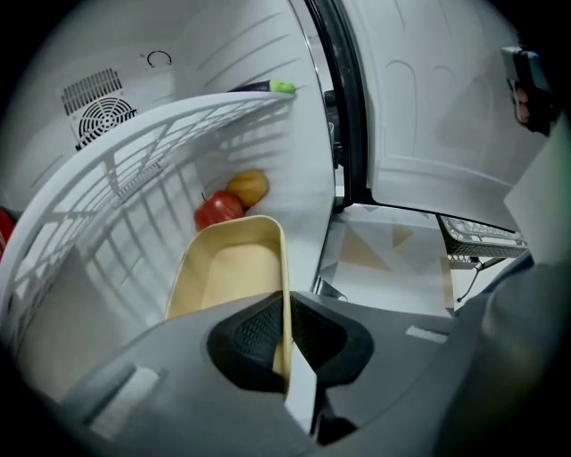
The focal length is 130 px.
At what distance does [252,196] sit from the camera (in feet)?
0.83

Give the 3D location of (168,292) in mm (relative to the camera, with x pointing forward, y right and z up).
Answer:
(171, -194, -112)

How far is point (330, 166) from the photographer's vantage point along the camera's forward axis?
210 mm

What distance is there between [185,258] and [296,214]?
17.6cm

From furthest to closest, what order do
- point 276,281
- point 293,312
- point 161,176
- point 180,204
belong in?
point 180,204
point 161,176
point 276,281
point 293,312

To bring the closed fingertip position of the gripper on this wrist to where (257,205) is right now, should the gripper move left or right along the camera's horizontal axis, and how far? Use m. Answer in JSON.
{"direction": "left", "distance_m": 0.061}

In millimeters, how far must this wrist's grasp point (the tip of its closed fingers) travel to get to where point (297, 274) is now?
49

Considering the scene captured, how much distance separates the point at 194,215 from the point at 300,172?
20.0cm

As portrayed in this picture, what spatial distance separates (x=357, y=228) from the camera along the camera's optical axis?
238 millimetres

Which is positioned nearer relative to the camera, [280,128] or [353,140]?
[353,140]

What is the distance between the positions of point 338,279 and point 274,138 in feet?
0.82

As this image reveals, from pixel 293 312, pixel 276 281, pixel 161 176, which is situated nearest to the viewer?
pixel 293 312

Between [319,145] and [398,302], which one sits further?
[319,145]

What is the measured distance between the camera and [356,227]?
0.795 ft

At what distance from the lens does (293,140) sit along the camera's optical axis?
198 mm

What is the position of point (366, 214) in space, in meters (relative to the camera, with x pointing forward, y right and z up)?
(0.255, 0.171, 0.023)

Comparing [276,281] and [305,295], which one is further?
[276,281]

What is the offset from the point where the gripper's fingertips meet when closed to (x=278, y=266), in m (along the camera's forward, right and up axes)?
(0.028, -0.013, 0.010)

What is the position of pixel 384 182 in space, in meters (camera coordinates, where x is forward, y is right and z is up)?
(0.164, 0.146, 0.062)

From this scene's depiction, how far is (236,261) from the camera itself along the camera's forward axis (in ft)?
0.50

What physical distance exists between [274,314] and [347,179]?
22.5 cm

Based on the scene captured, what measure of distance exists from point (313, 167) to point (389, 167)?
0.394 feet

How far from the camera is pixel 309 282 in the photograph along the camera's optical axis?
0.15m

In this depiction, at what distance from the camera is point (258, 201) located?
269 mm

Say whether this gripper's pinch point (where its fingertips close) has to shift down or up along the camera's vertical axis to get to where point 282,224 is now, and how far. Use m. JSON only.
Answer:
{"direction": "up", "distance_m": 0.055}

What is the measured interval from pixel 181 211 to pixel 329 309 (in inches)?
9.66

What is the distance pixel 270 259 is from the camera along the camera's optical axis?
0.14 meters
